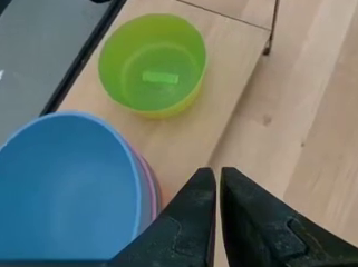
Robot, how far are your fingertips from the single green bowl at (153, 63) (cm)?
34.7 cm
